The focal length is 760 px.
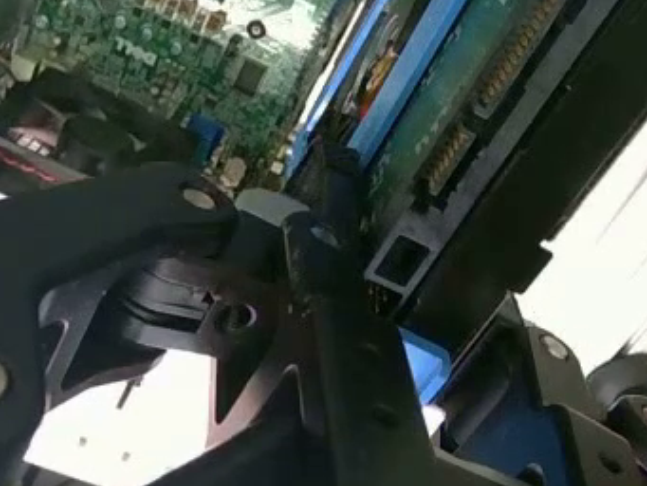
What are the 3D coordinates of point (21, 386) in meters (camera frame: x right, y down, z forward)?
(-0.027, 0.013, 0.069)

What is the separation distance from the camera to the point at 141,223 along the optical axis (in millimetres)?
98

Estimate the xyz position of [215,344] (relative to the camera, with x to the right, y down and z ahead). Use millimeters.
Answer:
(-16, 15, 111)

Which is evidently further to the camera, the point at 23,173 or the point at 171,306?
the point at 23,173

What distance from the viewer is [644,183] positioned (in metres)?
0.51

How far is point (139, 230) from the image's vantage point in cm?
9.7

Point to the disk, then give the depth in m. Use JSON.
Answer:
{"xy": [541, 59], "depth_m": 0.105}

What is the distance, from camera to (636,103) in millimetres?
105

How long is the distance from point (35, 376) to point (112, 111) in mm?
371

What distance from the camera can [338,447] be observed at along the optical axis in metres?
0.07

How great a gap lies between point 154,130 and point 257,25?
0.09m

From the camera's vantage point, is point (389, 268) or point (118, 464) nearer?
point (389, 268)

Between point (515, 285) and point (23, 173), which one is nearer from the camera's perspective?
point (515, 285)

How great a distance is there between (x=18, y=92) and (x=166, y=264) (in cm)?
32.8

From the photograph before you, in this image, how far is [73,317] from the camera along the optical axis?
0.09 metres

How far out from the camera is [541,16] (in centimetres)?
10.4

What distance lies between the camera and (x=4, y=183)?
1.160 ft

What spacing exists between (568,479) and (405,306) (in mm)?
42
